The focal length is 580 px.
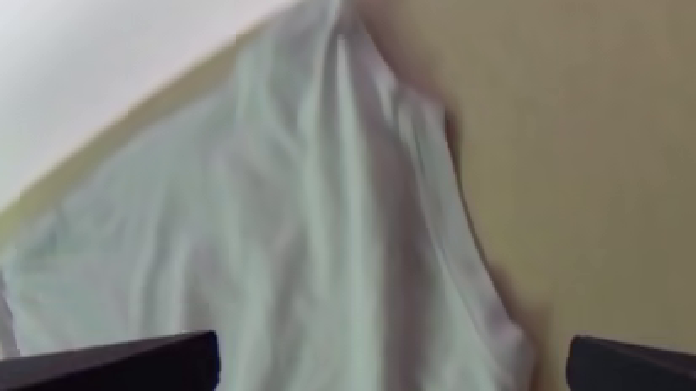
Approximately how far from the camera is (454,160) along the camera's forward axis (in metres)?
0.362

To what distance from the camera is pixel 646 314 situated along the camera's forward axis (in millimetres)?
268

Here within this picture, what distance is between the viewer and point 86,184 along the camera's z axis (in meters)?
0.597

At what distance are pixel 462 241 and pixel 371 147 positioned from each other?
10.1 centimetres

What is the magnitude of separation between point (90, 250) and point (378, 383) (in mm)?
363

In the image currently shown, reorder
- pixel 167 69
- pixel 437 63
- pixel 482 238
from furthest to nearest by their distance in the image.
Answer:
1. pixel 167 69
2. pixel 437 63
3. pixel 482 238

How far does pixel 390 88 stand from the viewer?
0.410 metres

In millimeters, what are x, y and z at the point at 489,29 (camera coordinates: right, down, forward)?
(97, -116, 382)

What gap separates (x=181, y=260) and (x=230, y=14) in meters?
0.237

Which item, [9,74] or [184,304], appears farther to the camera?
[9,74]

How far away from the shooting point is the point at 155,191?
0.520 meters

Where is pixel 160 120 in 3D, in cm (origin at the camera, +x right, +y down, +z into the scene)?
(-18.8, -7.5, 55.7)

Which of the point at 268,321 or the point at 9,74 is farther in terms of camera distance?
the point at 9,74

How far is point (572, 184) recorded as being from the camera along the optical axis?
31.5 centimetres

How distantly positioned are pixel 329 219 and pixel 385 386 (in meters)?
0.123

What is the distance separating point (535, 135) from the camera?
1.107 ft

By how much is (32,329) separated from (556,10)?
61.2cm

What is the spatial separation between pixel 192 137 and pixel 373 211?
0.712 ft

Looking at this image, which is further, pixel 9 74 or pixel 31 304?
pixel 31 304

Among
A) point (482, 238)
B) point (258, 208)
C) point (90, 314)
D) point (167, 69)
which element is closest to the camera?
point (482, 238)

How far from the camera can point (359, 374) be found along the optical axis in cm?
34.6

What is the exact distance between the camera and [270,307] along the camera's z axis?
40.2 cm

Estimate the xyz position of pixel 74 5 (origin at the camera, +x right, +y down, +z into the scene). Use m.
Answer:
(-0.262, -0.179, 0.487)
